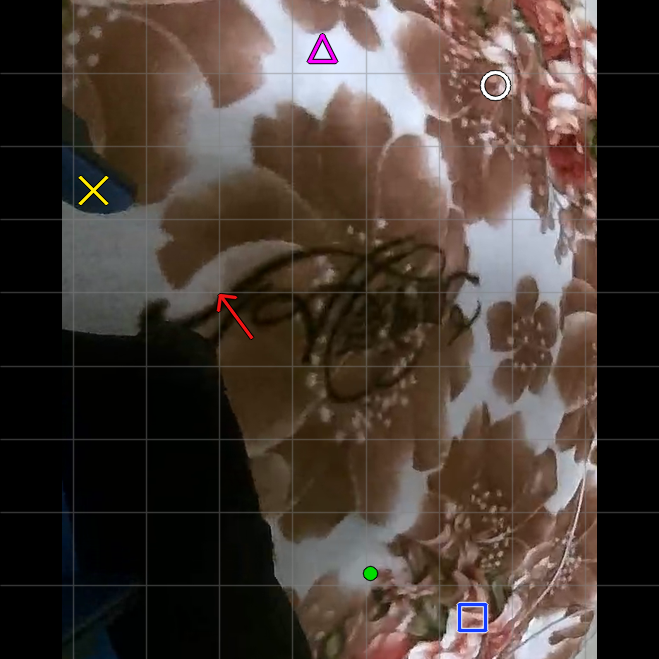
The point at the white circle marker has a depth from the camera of 25.9 cm.
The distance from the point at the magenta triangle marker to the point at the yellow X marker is 14.0 cm.
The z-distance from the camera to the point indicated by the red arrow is 15.5 cm.
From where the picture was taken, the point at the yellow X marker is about 9.6 cm away.
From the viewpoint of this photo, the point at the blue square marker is 30.0 cm away.
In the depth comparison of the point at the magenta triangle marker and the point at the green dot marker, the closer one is the point at the magenta triangle marker.
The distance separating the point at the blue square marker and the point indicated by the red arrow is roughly 33.8 cm.
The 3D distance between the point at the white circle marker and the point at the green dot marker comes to 33.2 cm.
